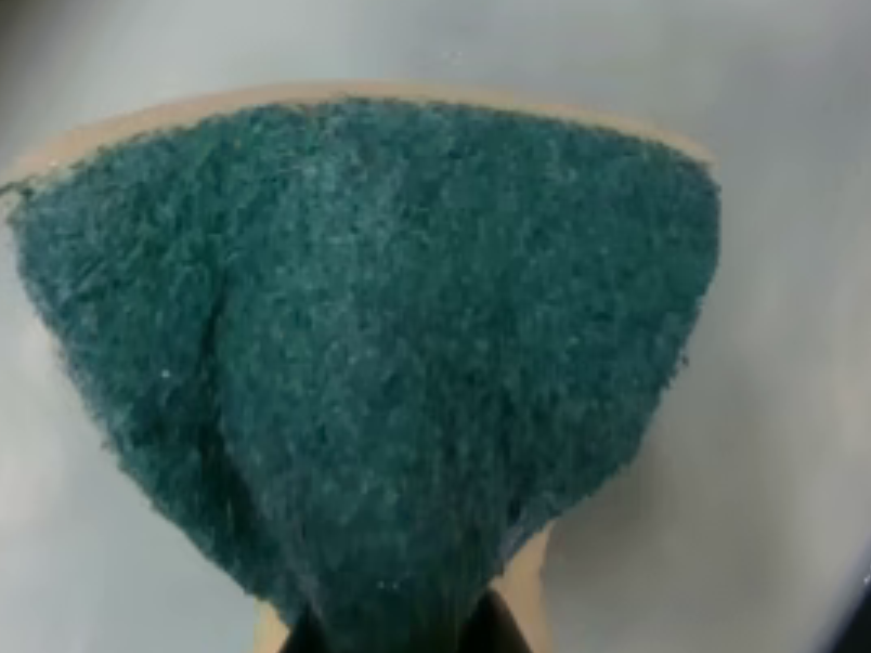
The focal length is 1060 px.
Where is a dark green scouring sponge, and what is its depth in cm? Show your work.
Location: (368, 287)
Edges: (197, 538), (716, 223)
Apparent size = √((716 - 197)² + (538 - 223)²) = 607 px
Physical size ≈ 4.9 cm
Distance = focal length × physical size / apparent size = 1060 × 4.9 / 607 = 8.6 cm
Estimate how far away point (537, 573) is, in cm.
17.2
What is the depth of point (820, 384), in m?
0.177
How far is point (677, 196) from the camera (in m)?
0.083
